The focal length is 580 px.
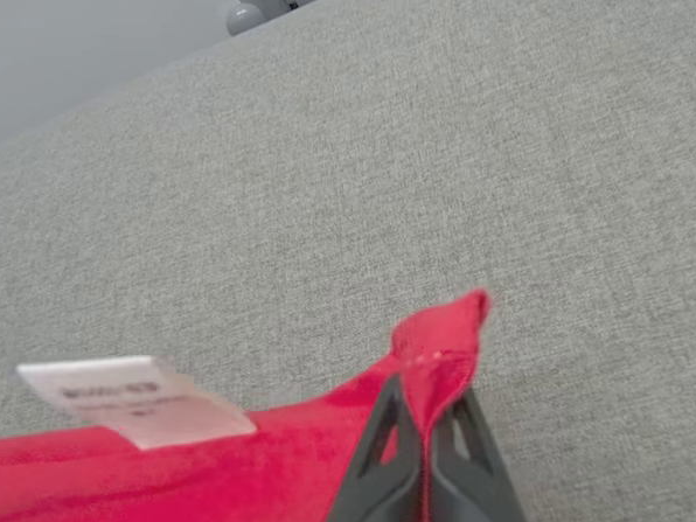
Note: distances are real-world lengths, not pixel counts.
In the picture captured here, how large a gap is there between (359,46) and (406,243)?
11.9cm

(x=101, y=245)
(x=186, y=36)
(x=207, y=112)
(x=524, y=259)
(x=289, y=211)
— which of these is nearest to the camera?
(x=524, y=259)

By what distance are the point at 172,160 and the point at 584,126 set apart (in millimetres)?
173

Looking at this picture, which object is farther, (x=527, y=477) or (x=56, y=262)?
(x=56, y=262)

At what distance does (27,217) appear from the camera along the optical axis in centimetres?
29.5

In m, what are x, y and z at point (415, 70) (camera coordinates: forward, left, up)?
(0.234, -0.027, 0.074)

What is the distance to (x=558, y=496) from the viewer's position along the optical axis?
12.6 centimetres

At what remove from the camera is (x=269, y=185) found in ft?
0.751

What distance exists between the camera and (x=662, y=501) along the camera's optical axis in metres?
0.117

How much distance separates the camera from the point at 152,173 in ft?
0.884

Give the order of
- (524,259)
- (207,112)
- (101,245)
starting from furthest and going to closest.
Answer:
(207,112) > (101,245) > (524,259)

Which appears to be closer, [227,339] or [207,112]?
[227,339]

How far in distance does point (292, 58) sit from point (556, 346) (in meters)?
0.194

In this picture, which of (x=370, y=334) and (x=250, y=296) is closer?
(x=370, y=334)

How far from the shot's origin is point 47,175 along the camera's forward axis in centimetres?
31.4

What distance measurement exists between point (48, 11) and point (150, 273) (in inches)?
18.65

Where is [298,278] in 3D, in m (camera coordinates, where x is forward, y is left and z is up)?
(0.195, 0.016, -0.006)

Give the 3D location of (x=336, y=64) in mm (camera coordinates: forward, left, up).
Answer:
(261, 4, 83)

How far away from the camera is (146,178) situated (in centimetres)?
26.9

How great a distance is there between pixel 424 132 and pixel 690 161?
88 mm

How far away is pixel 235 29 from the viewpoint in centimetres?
60.4

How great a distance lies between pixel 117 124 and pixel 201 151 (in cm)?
7.9

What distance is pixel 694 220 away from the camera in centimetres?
15.0
